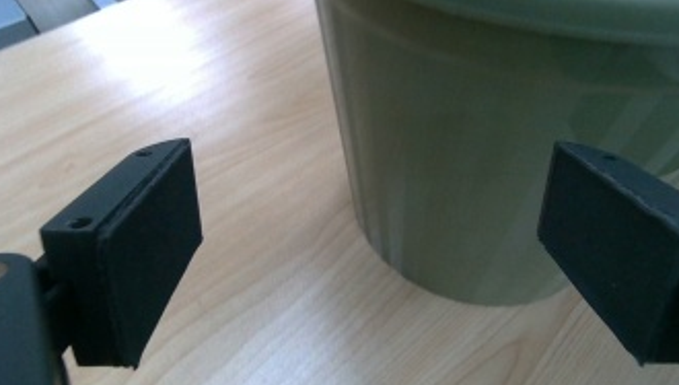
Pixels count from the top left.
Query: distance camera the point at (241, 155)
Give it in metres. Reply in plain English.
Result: The point at (241, 155) has a depth from the camera of 0.332 m.
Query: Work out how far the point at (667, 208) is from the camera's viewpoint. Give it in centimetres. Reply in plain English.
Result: The point at (667, 208) appears at a camera distance of 7.2 cm.
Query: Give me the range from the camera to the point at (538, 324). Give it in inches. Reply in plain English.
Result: From the viewpoint of this photo, the point at (538, 324) is 9.6 in away.
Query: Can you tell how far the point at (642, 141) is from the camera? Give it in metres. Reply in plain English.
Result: The distance from the camera to the point at (642, 141) is 0.127 m.
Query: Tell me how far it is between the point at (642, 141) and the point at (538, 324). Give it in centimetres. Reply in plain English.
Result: In the real scene, the point at (642, 141) and the point at (538, 324) are separated by 14.8 cm, point to point.
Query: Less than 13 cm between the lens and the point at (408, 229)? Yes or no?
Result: No
